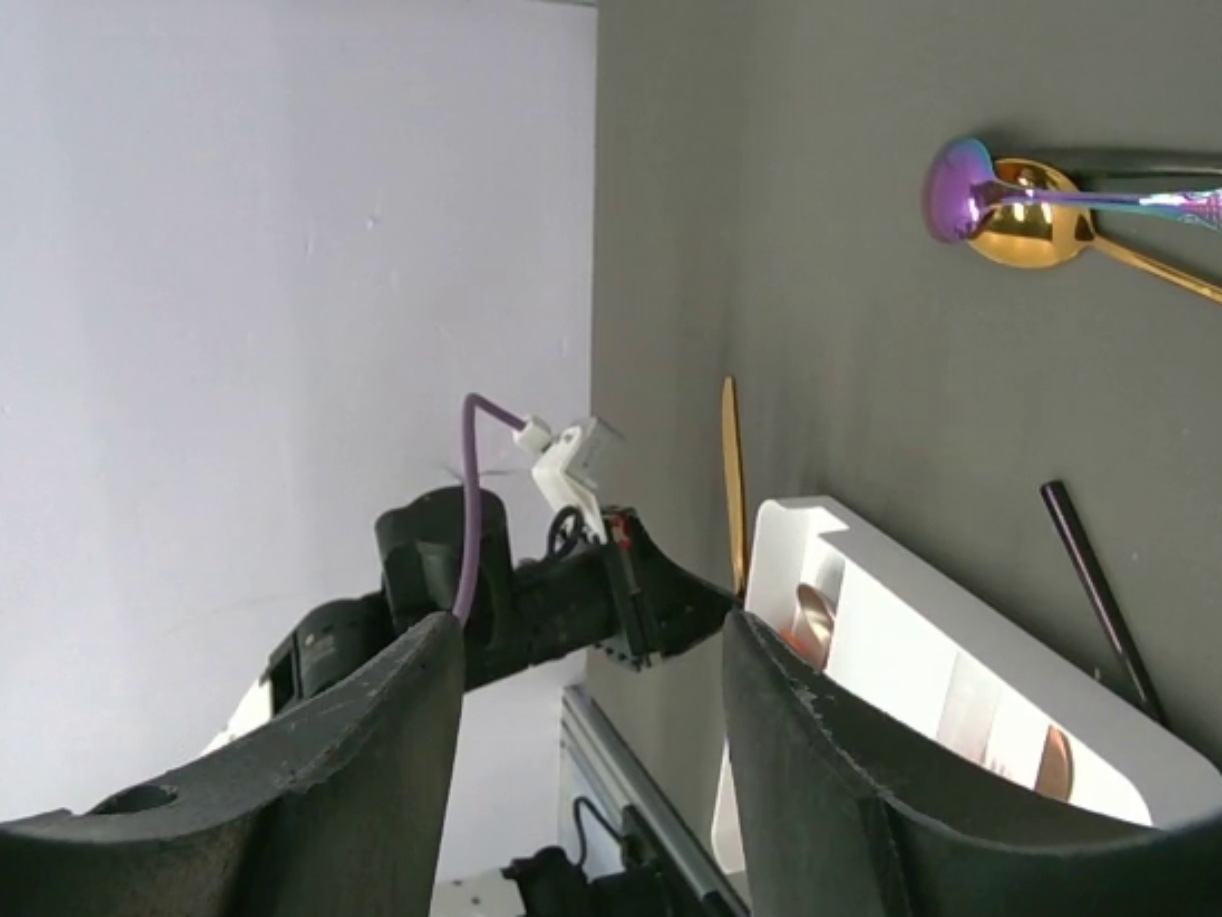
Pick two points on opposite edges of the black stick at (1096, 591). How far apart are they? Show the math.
Real size ≈ 9.2 cm
Edge pixels: (1053, 483), (1145, 713)
Apparent size = √((1145 − 1053)² + (713 − 483)²) = 248 px
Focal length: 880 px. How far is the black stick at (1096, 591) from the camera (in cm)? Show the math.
Depth = focal length × real size / apparent size = 880 × 9.2 / 248 = 32.6 cm
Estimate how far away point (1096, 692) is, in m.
0.327
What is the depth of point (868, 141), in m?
0.442
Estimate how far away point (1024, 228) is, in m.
0.339
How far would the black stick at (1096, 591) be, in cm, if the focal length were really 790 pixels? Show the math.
Depth = focal length × real size / apparent size = 790 × 9.2 / 248 = 29.3 cm
